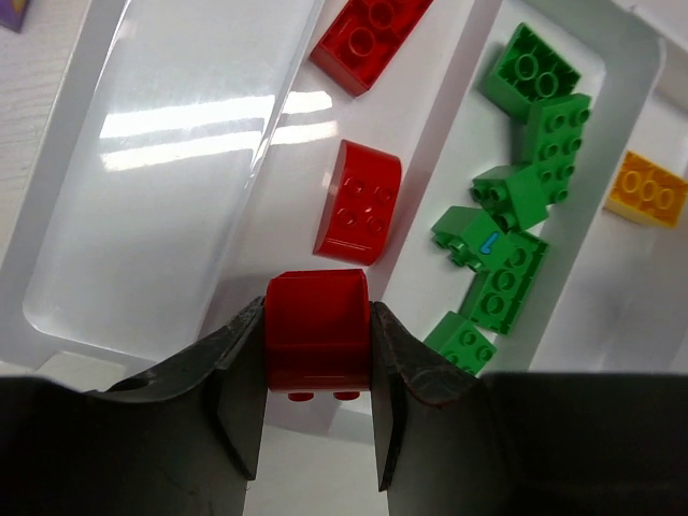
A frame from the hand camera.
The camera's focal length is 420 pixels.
(1) i need the depth for pixel (x=173, y=327)
(in cm) Answer in JSON.
Solution: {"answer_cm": 21.8}
(2) What's the depth to pixel (x=360, y=301) (cm)? Answer in JSON.
Solution: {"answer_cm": 14.2}
(3) Give the 3D distance separating pixel (x=360, y=301) and pixel (x=543, y=67). (in cm) Answer in JSON.
Solution: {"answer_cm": 18.3}
(4) Estimate depth: pixel (x=608, y=339). (in cm) Answer in JSON.
Solution: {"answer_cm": 30.8}
(5) Tell me the distance from the viewpoint to pixel (x=543, y=67). (in cm) Answer in JSON.
Solution: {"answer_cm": 23.0}
(6) how far away is pixel (x=497, y=189) from the camera in this shot
(in cm) Answer in JSON.
Solution: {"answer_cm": 22.6}
